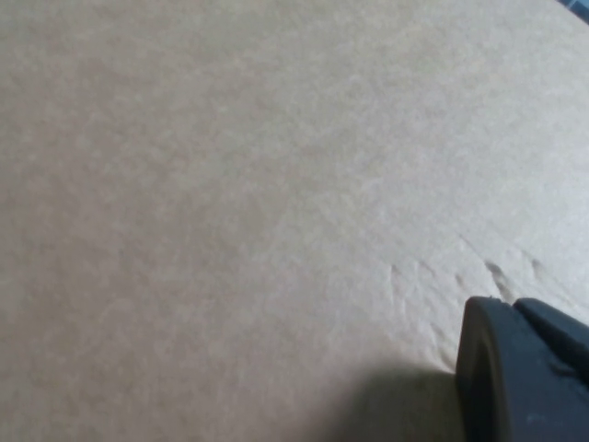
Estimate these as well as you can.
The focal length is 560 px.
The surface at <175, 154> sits 133 millimeters from the camera.
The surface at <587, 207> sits 171 millimeters from the camera.
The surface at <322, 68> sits 167 millimeters from the camera.
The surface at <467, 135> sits 171 millimeters from the camera.
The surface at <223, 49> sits 158 millimeters from the camera.
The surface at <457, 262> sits 143 millimeters from the camera.
